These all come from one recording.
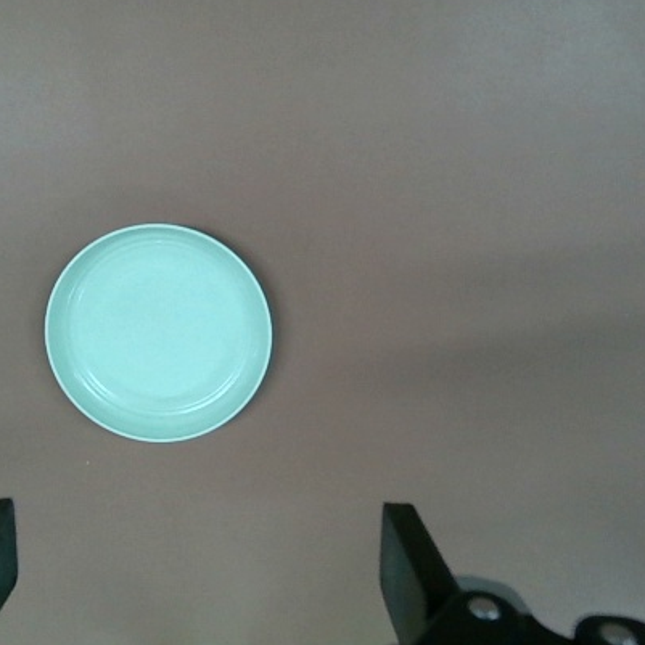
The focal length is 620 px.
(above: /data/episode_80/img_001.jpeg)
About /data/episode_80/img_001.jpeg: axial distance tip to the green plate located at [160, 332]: 0.403 meters
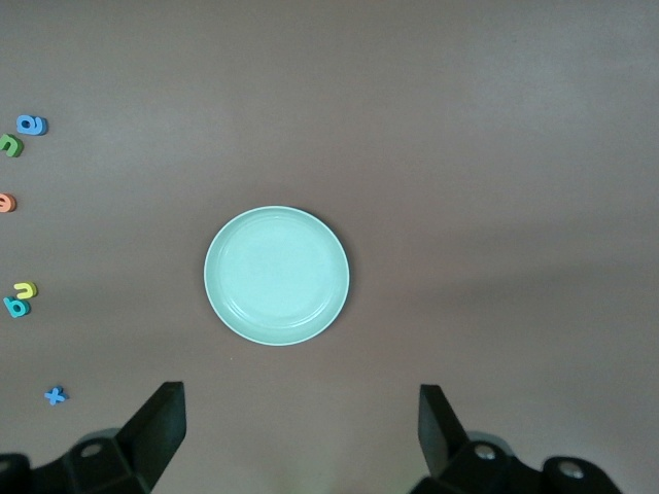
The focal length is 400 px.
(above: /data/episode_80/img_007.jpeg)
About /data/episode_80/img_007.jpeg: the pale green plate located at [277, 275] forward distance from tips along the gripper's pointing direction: 0.403 meters
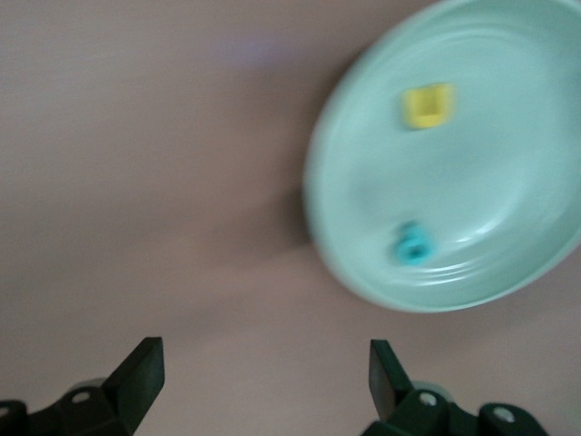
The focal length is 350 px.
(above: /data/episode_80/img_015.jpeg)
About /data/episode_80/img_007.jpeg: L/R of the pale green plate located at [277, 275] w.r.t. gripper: Left
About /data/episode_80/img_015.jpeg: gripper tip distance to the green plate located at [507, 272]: 0.196 meters
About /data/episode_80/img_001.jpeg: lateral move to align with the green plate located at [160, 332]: Left by 0.063 meters
